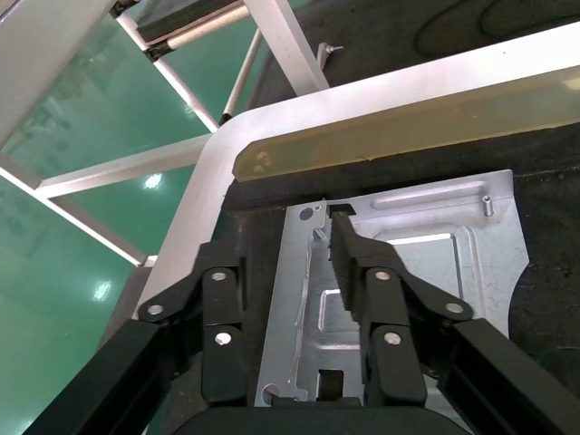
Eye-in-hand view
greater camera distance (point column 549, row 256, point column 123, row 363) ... Point column 549, row 256
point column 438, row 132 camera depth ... 26 centimetres
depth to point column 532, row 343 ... 17 centimetres
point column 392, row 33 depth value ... 100 centimetres
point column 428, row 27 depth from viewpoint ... 95 centimetres
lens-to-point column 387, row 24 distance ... 104 centimetres
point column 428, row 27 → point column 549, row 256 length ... 92 centimetres
